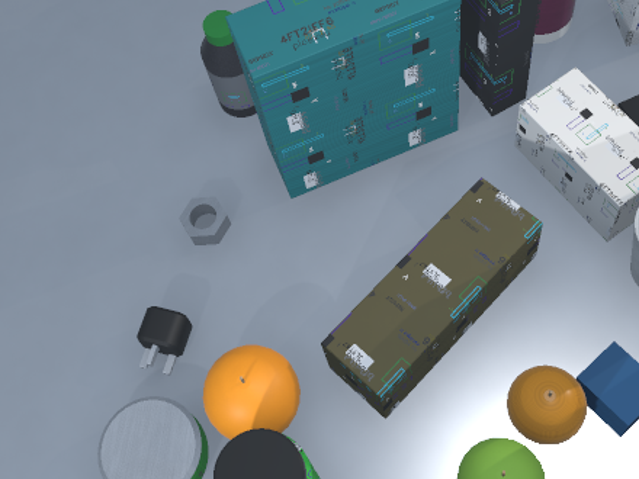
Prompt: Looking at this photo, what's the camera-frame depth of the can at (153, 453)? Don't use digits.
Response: Seventy-nine centimetres

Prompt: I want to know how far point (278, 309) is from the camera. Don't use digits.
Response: Eighty-six centimetres

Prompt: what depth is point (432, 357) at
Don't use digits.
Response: Eighty centimetres

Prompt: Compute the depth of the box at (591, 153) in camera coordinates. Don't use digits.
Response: Eighty-one centimetres

